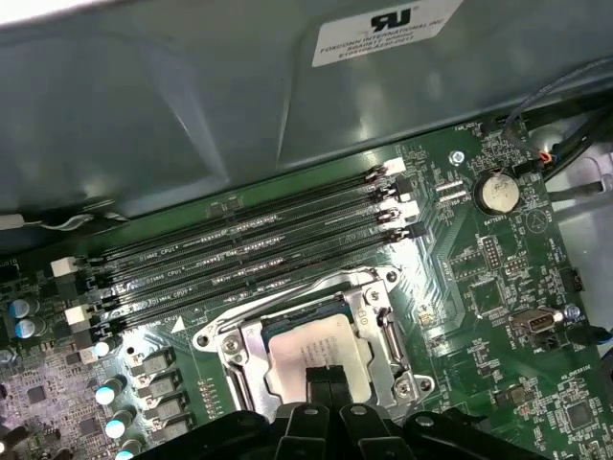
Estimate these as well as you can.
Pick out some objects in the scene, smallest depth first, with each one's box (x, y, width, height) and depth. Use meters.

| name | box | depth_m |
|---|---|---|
| silver screw | [416, 416, 18, 11] | 0.104 |
| cylindrical capacitor | [9, 297, 31, 22] | 0.159 |
| cylindrical capacitor | [14, 317, 32, 22] | 0.159 |
| cylindrical capacitor | [105, 409, 28, 30] | 0.160 |
| cylindrical capacitor | [95, 378, 29, 27] | 0.161 |
| cylindrical capacitor | [93, 336, 28, 22] | 0.162 |
| green motherboard | [0, 122, 613, 338] | 0.162 |
| black cable | [503, 57, 110, 98] | 0.166 |
| silver screw | [222, 336, 17, 18] | 0.172 |
| metal CPU socket | [193, 266, 241, 154] | 0.172 |
| silver screw | [366, 288, 14, 16] | 0.179 |
| silver screw | [395, 380, 17, 18] | 0.179 |
| silver screw | [449, 150, 16, 17] | 0.193 |
| silver screw | [564, 304, 17, 16] | 0.195 |
| black cable | [543, 107, 70, 74] | 0.209 |
| black cable | [549, 181, 55, 21] | 0.217 |

